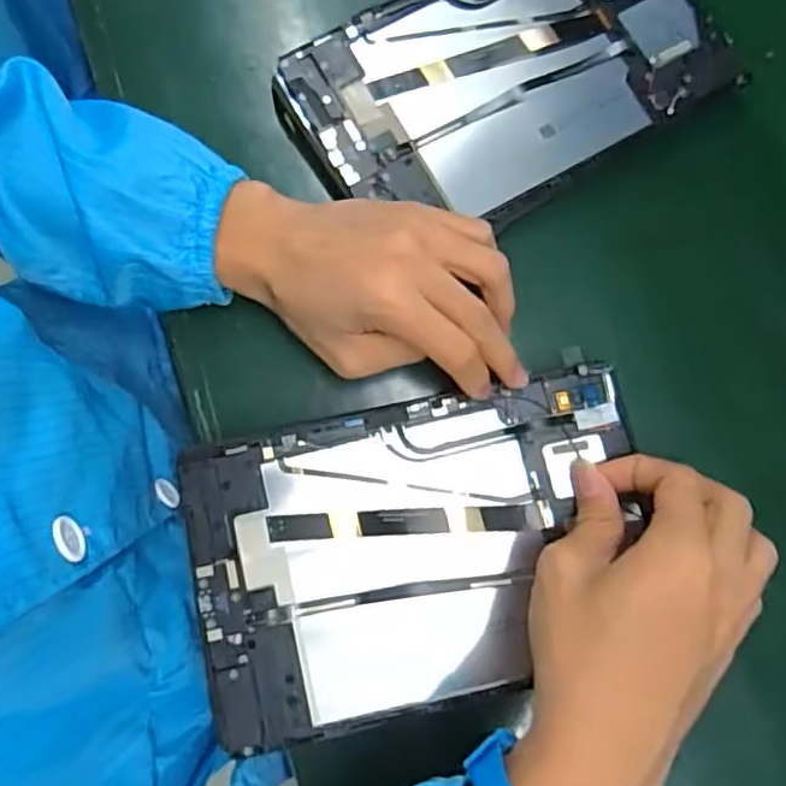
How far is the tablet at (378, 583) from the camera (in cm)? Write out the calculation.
Opposite edges: (189, 552), (633, 449)
True span ~ 24.2 cm
Span in the image = sqrt((633 - 189)**2 + (552 - 449)**2) = 456 px
Focal length ~ 700 px
Distance from the camera = focal length * true span / span in the image = 700 * 24.2 / 456 = 37.1 cm
